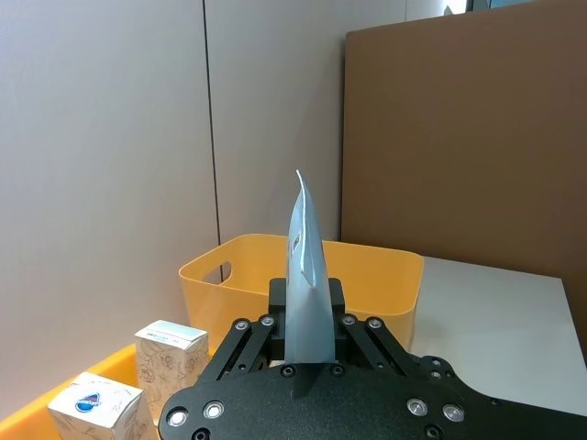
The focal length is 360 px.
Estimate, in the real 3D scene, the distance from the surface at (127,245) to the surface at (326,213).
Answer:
Roughly 53.7 cm in a straight line.
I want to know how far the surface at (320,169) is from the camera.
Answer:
The surface at (320,169) sits about 83.5 cm away.
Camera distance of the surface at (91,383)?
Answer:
27.6 cm from the camera.
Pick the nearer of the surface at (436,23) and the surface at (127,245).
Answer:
The surface at (127,245) is the nearer one.
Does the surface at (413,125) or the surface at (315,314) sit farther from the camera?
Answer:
The surface at (413,125), it's more distant.
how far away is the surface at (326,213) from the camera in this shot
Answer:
It's 89.0 cm away.
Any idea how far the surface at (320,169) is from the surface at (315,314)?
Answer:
Close to 70.7 cm.
